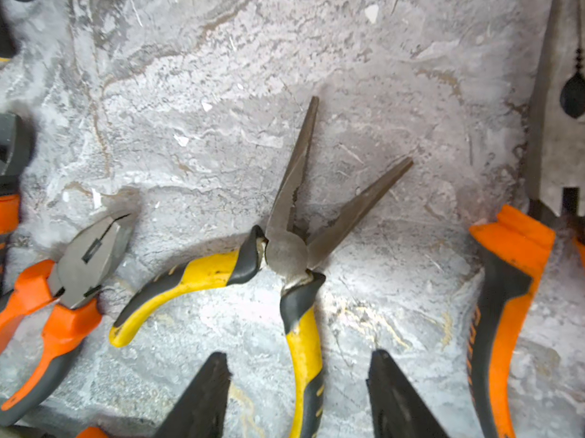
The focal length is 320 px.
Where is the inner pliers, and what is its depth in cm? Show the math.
Position in the image: (65, 281)
Edge pixels: (16, 280), (87, 335)
Size in the image = √((87 − 16)² + (335 − 280)²) = 90 px
Physical size ≈ 4.3 cm
Depth = focal length × physical size / size in the image = 320 × 4.3 / 90 = 15.3 cm
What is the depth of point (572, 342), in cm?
12.2
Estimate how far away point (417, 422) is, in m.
0.07
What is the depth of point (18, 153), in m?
0.16
